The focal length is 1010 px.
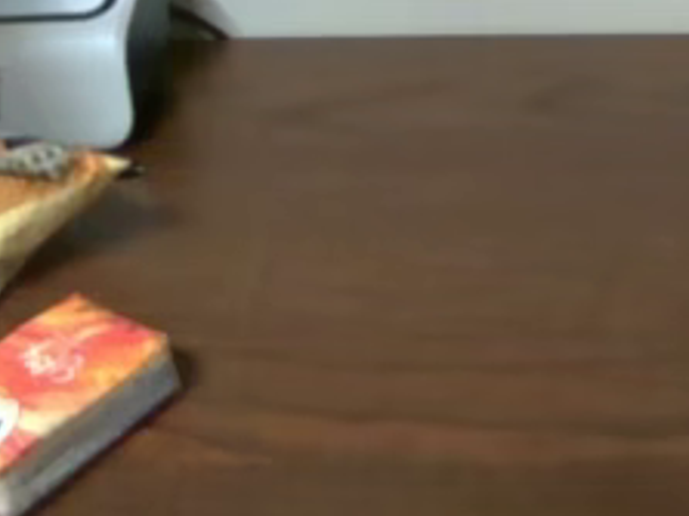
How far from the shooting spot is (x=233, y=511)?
314 mm

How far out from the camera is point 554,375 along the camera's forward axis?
0.346 m

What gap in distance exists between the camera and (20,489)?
1.034ft

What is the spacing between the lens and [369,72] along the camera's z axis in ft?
1.857

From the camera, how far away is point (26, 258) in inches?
17.33

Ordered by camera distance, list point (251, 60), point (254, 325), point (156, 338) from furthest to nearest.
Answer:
point (251, 60) → point (254, 325) → point (156, 338)

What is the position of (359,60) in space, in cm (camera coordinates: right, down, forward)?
(1.0, -11.5, 57.9)

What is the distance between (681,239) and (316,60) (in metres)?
0.261

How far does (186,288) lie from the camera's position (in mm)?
412

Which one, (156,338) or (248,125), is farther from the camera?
(248,125)

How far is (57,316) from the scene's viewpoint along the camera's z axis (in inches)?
14.11

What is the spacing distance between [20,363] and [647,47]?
1.276 feet

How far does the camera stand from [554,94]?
52.3 centimetres

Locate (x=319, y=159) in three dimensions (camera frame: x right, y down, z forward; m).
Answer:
(-0.010, -0.048, 0.489)

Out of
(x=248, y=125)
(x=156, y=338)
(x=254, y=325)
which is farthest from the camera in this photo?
(x=248, y=125)

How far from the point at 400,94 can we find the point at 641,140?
0.444 feet

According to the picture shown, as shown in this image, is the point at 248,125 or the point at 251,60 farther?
the point at 251,60

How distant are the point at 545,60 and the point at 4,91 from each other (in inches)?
11.19

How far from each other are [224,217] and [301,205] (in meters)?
0.034

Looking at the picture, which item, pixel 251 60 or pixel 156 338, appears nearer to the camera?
pixel 156 338

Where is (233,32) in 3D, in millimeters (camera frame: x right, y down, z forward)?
(-67, -141, 627)

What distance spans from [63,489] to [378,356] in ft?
0.367

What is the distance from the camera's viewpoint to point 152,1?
54.2 cm
